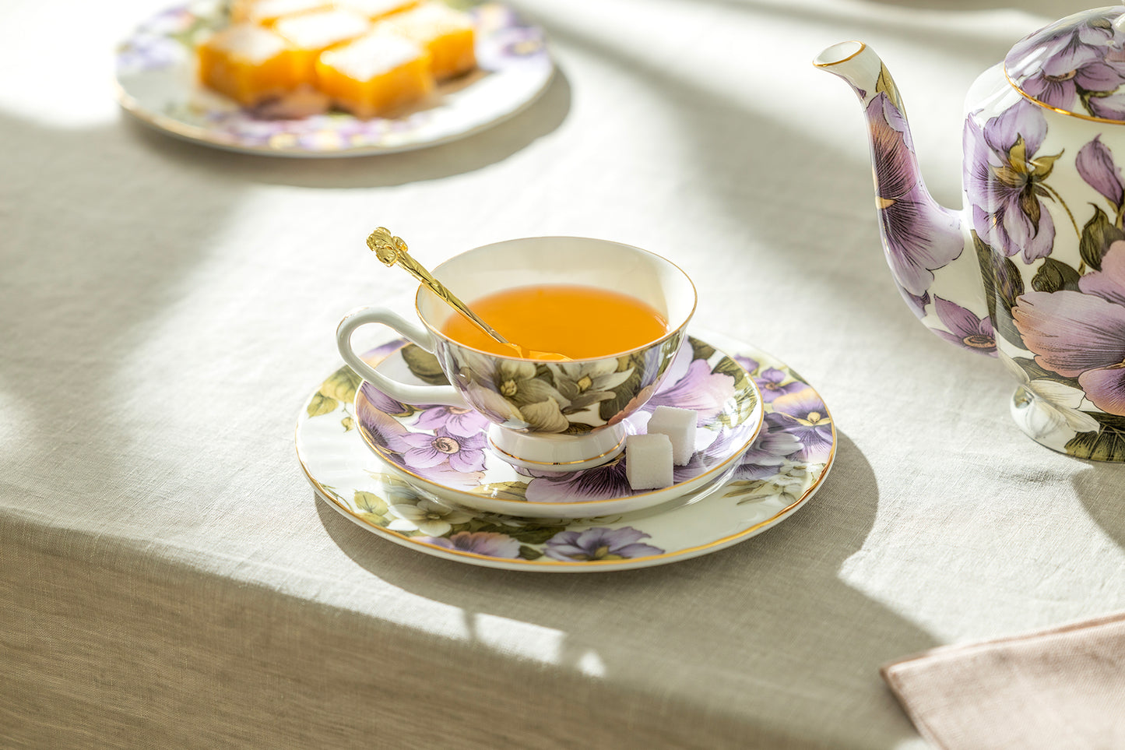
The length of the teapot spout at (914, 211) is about 0.12 m.
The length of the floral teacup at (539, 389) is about 0.11 m.
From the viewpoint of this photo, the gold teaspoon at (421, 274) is 0.55 m away.
